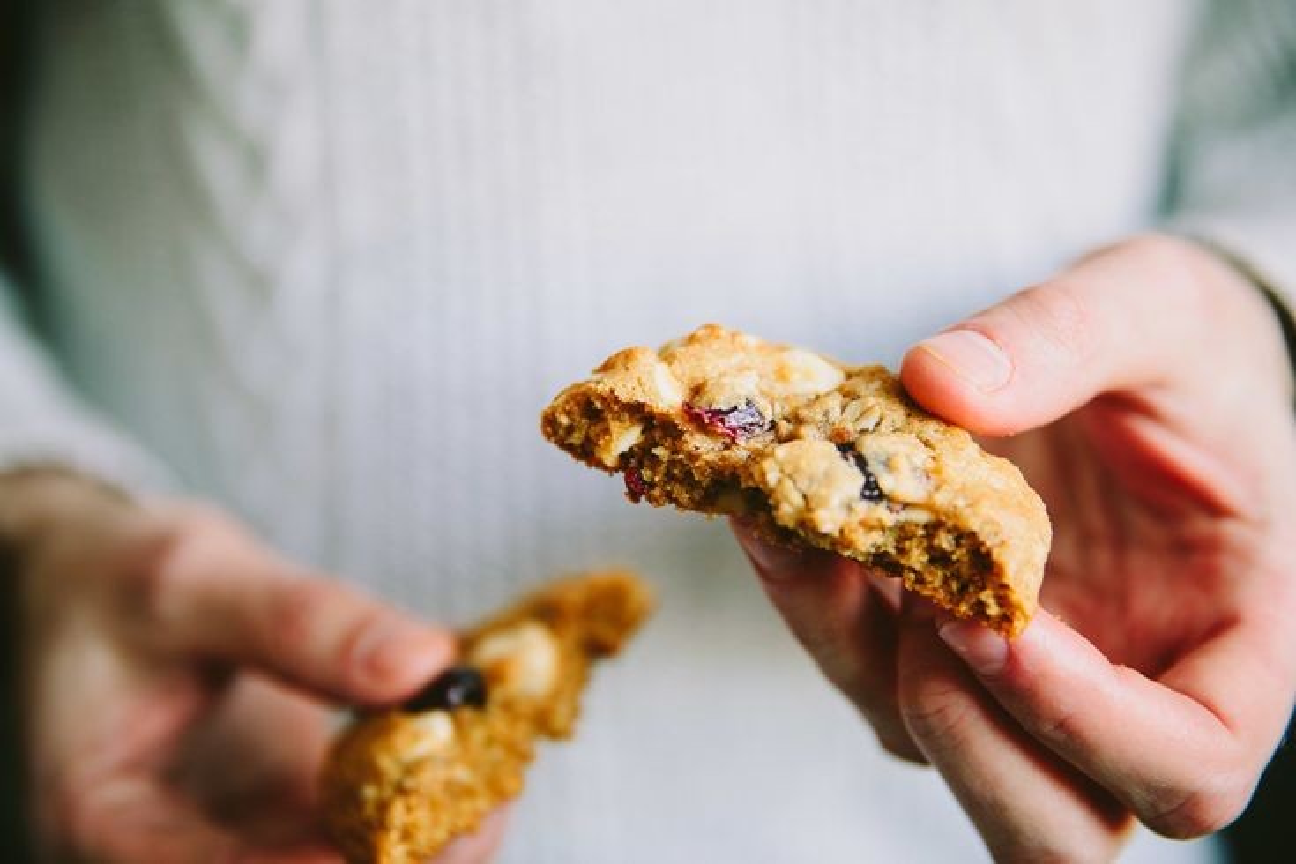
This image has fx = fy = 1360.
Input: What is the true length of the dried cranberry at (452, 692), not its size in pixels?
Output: 0.6 inches
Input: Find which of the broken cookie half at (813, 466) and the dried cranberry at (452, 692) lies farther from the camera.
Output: The dried cranberry
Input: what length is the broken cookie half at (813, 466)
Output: 2.7 inches
